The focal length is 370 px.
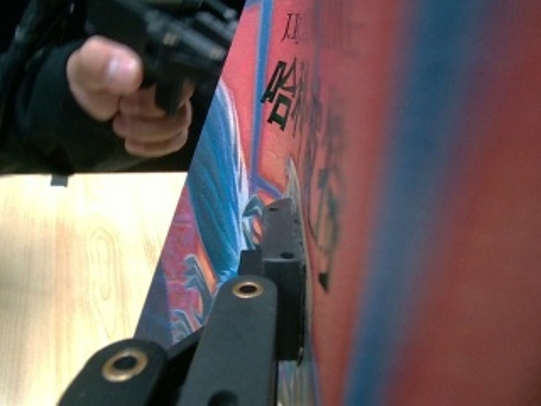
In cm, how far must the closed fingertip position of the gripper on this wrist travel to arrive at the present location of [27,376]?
28.7

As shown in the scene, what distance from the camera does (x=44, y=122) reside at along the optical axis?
0.24m

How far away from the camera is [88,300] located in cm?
35.3

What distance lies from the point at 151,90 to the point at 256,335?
18.9 cm

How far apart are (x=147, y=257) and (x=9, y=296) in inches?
5.24

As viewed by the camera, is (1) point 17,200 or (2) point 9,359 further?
(1) point 17,200

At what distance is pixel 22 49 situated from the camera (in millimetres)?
229

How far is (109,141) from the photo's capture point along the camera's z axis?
0.25 meters

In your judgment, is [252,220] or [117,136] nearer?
[252,220]

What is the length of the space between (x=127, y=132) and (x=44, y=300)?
0.21 meters

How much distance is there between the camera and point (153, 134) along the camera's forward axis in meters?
0.23

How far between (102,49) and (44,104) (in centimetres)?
7.7

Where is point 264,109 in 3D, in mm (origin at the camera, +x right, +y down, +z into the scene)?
(-2, -30, 119)

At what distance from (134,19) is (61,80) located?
0.08 m

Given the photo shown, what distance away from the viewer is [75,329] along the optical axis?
12.76 inches

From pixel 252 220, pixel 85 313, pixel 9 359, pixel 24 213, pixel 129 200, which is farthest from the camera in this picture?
pixel 129 200

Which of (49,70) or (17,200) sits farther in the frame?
(17,200)

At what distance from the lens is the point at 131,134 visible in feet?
0.77

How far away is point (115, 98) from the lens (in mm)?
219

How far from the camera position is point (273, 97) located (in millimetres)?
114

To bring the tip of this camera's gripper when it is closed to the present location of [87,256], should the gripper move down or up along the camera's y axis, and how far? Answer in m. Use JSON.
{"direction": "down", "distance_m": 0.052}

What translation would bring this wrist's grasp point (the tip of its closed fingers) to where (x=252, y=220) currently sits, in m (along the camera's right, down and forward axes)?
(-0.016, 0.000, 0.013)

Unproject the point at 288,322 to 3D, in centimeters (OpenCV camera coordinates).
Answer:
(0.4, 2.6, 7.9)

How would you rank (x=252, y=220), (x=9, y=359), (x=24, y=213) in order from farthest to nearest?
(x=24, y=213), (x=9, y=359), (x=252, y=220)

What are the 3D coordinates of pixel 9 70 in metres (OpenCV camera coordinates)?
(-0.170, -0.087, 0.240)

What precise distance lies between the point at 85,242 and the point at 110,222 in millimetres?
49
